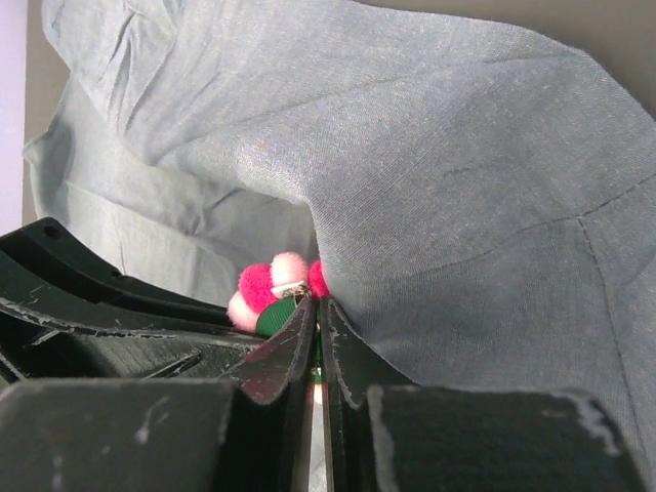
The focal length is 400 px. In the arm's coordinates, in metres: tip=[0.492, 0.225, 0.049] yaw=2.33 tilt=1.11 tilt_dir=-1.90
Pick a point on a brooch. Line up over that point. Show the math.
Brooch: at (267, 287)
Where the gripper would land: (357, 300)
Error right in the image ≈ -0.018 m
Error up in the image ≈ 0.006 m
Image right, in the arm's axes = (cos(yaw), sin(yaw)) = (cos(2.33), sin(2.33)) = (-0.688, 0.725)
Image up, in the arm's axes = (-sin(yaw), cos(yaw)) = (-0.725, -0.688)
Move = error right × image right + error up × image up = -0.018 × (-0.688, 0.725) + 0.006 × (-0.725, -0.688) = (0.008, -0.017) m
Target = tip + move = (0.492, 0.225) + (0.008, -0.017) = (0.500, 0.208) m
Distance to move = √(0.008² + (-0.017)²) = 0.019 m
Lined up to begin with (within 0.02 m)? 0.019 < 0.02, so yes
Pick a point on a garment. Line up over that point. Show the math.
Garment: at (461, 185)
Where the gripper would land: (357, 300)
Error right in the image ≈ 0.053 m
Error up in the image ≈ 0.039 m
Image right, in the arm's axes = (cos(yaw), sin(yaw)) = (cos(2.33), sin(2.33)) = (-0.688, 0.725)
Image up, in the arm's axes = (-sin(yaw), cos(yaw)) = (-0.725, -0.688)
Move = error right × image right + error up × image up = 0.053 × (-0.688, 0.725) + 0.039 × (-0.725, -0.688) = (-0.065, 0.012) m
Target = tip + move = (0.492, 0.225) + (-0.065, 0.012) = (0.427, 0.237) m
Distance to move = √((-0.065)² + 0.012²) = 0.066 m
Lined up to begin with (within 0.02 m)? 0.066 ≥ 0.02, so no
